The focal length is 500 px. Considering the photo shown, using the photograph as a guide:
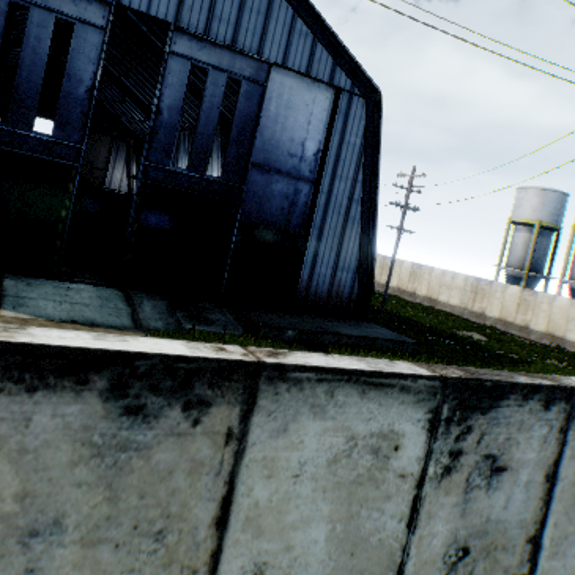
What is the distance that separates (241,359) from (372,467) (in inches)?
41.7

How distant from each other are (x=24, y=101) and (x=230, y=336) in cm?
1101

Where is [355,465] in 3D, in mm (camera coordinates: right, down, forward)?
(326, 899, 2815)

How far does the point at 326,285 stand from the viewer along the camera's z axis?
25003 millimetres

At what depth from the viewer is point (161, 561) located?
2.31 m

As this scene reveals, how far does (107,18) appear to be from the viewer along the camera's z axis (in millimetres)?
16799

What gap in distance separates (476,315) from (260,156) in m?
29.3

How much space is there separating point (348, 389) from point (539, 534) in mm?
2100

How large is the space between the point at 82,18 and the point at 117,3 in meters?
1.46

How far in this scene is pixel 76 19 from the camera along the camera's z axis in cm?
1625

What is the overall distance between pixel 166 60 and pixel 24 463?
19.3 meters

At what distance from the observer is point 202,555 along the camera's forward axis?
2.42 meters

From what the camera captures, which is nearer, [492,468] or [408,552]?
[408,552]

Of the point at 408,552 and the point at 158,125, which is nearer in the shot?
the point at 408,552

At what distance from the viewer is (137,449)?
6.99ft

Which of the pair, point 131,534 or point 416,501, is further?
point 416,501

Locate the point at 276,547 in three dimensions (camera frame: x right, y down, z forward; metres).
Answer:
(-0.08, 1.25, 2.65)

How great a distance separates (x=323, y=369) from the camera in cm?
257

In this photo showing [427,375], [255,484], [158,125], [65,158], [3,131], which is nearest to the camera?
[255,484]

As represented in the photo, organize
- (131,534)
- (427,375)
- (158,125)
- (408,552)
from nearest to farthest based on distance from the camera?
(131,534) → (427,375) → (408,552) → (158,125)

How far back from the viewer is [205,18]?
1887cm

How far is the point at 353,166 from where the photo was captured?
79.8 feet

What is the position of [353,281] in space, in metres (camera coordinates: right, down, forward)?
(3.12, -0.47, 25.82)
